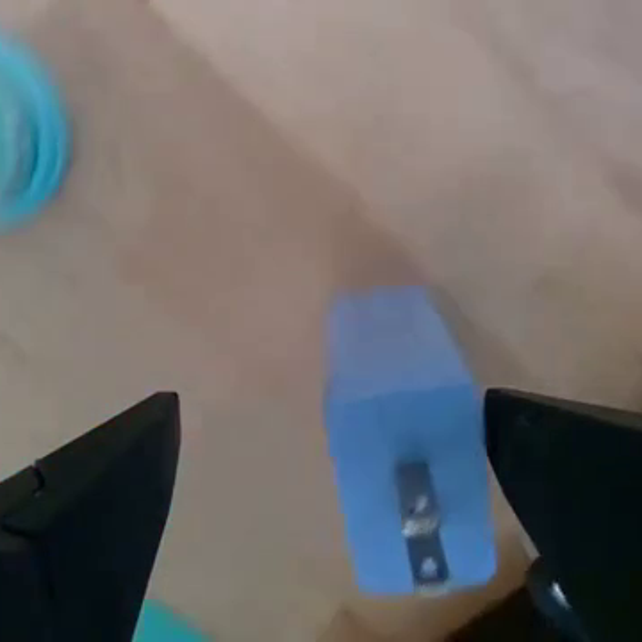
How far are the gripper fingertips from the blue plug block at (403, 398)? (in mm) Roughly 17 millimetres.
